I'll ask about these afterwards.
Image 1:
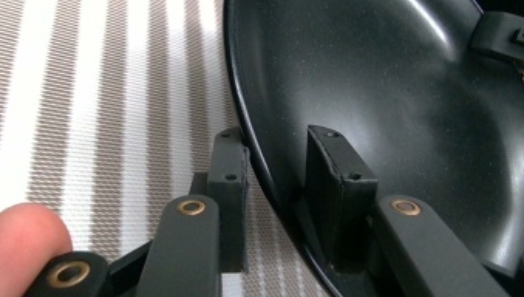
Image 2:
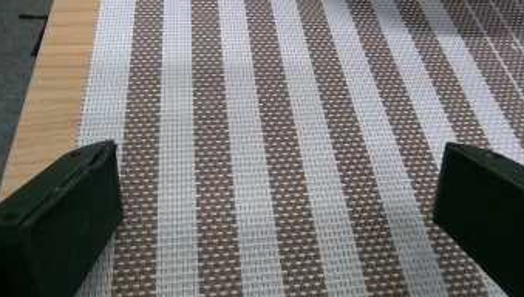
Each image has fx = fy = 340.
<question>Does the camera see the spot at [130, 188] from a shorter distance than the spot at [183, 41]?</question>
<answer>Yes.</answer>
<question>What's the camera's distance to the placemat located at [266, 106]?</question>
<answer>0.118 meters.</answer>
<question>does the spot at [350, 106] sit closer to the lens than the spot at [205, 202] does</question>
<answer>No.</answer>
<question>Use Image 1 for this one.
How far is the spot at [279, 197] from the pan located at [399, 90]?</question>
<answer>0.133 meters.</answer>
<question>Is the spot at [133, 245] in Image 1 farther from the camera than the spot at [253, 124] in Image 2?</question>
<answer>Yes.</answer>
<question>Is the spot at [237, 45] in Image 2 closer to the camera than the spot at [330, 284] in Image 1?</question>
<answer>No.</answer>
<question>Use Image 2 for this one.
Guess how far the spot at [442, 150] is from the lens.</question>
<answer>0.116 meters.</answer>
